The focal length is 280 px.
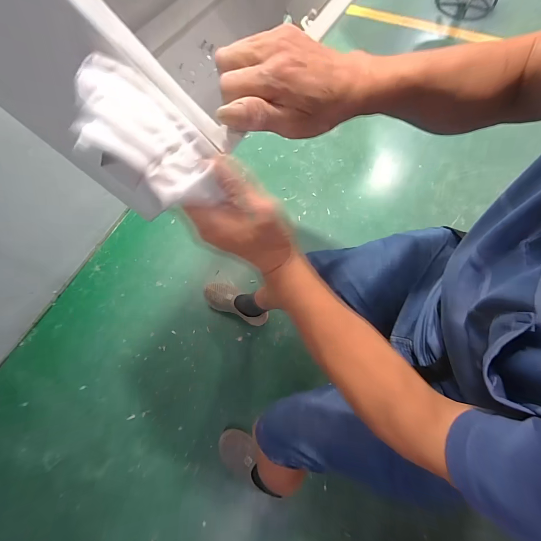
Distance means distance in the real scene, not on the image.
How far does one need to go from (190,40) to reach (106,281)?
2.950 feet

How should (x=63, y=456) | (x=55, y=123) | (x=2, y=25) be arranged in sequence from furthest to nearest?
1. (x=63, y=456)
2. (x=55, y=123)
3. (x=2, y=25)

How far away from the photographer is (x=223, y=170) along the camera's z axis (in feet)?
0.663

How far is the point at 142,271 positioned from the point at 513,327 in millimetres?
1131

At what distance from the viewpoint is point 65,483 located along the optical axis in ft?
2.814

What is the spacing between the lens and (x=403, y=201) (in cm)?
124.5

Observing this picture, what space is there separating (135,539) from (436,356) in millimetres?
1009

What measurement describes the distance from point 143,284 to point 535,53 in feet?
3.765

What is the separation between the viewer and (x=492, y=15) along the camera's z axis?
1.750 meters

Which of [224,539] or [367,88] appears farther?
[224,539]

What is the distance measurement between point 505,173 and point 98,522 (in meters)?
2.006

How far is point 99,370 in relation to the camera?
3.212ft

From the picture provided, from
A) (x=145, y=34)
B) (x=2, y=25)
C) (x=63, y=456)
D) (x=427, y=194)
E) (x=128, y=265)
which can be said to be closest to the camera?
(x=2, y=25)

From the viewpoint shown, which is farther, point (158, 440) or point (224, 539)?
point (158, 440)

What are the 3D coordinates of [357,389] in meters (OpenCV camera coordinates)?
(0.079, 0.109, 0.256)

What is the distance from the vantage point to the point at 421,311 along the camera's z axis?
1.469 feet

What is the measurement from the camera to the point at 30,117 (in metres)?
0.388

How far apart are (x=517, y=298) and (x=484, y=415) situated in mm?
92

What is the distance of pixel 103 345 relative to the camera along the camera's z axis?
101.6 centimetres

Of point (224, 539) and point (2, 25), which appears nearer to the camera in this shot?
point (2, 25)

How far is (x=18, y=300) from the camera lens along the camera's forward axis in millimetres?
933

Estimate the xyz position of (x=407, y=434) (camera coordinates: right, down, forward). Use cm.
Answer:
(11.8, 14.1, 24.1)

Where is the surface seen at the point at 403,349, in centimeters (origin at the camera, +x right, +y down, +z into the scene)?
(21.3, 12.6, 44.8)
